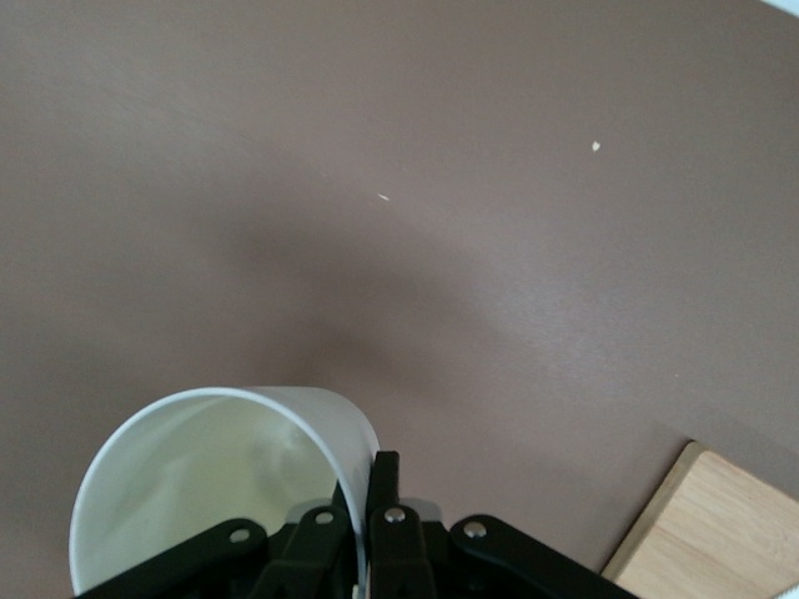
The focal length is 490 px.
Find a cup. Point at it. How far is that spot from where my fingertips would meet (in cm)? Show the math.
Where the fingertips would meet: at (370, 477), depth ≈ 16.4 cm
Cup: at (209, 456), depth ≈ 17.8 cm
Ahead = object depth − fingertip depth = 17.8 − 16.4 = 1.4 cm
Right of the fingertips ≈ -6.1 cm
Down from the fingertips ≈ -0.2 cm
Distance = √(ahead² + right² + down²) = √(1.4² + (-6.1)² + (-0.2)²) = 6.3 cm
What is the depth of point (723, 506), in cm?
26.6
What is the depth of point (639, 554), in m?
0.27
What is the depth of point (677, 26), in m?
0.27
